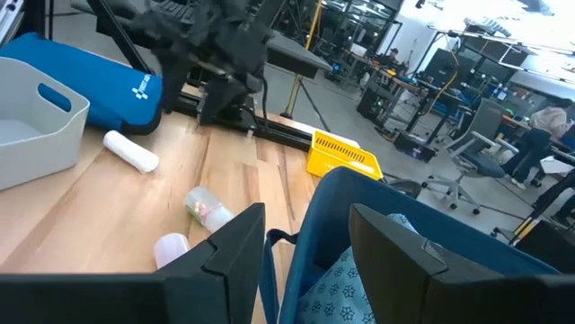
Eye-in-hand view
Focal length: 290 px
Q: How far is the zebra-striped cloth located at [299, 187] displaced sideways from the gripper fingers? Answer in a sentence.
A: I'd need a view that shows the zebra-striped cloth, and this one doesn't.
Q: Locate a teal patterned cloth and estimate the distance from the camera (mm).
A: [347, 278], 238 mm
